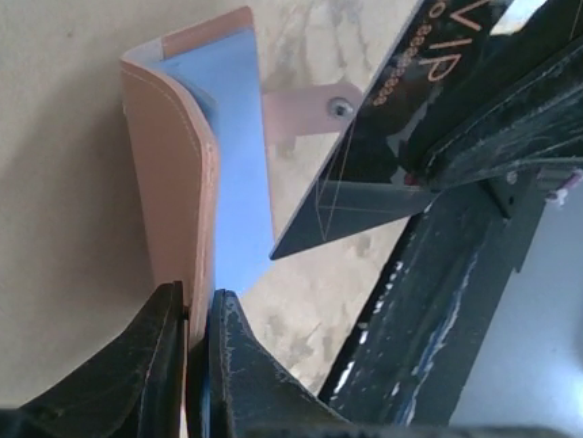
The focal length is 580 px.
The left/right gap between the gripper fingers and the black VIP credit card measures 5.5 cm right.
Projected onto the approach axis, the distance from the fingertips to the black VIP credit card comes to 1.1 cm.
